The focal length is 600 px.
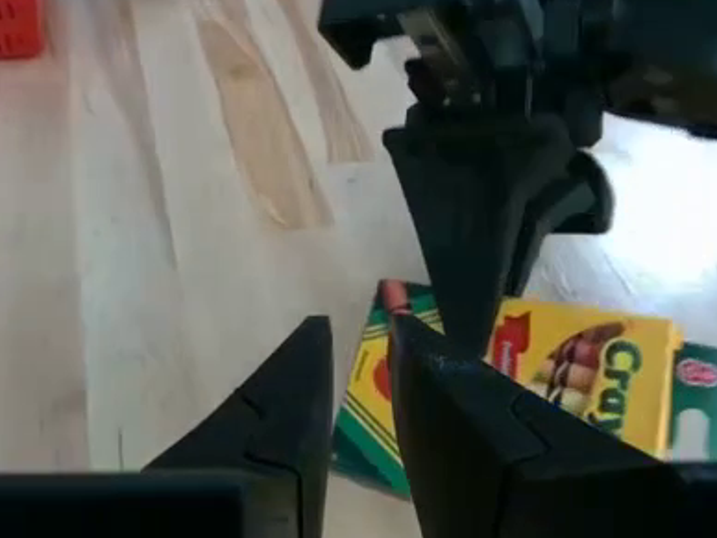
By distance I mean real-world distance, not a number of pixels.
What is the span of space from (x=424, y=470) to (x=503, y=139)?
4.97 inches

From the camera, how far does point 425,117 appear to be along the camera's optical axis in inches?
8.01

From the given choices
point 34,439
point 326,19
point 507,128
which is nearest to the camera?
point 326,19

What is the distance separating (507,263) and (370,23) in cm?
9.1

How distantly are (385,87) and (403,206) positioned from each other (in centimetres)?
11.6

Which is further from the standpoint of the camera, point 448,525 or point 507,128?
point 507,128

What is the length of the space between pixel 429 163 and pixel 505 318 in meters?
0.059

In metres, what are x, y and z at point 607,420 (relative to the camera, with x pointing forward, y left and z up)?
(0.185, -0.073, -0.045)

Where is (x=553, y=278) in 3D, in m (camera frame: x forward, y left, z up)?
(0.329, -0.103, -0.005)

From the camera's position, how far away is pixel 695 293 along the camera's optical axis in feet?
1.118

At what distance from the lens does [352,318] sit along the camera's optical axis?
11.41 inches

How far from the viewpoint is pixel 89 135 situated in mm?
339

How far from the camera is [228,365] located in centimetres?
26.3

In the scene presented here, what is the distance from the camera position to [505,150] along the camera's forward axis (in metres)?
0.195

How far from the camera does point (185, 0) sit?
451 mm

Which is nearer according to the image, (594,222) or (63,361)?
(63,361)

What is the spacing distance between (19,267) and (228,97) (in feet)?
0.570

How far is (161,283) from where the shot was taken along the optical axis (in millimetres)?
284

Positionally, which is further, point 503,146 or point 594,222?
point 594,222

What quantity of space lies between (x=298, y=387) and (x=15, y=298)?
0.785ft

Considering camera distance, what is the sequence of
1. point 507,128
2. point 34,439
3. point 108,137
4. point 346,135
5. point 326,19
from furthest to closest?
point 346,135
point 108,137
point 34,439
point 507,128
point 326,19

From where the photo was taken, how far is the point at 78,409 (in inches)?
9.38

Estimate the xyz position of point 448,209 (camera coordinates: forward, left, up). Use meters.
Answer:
(0.208, -0.030, 0.020)
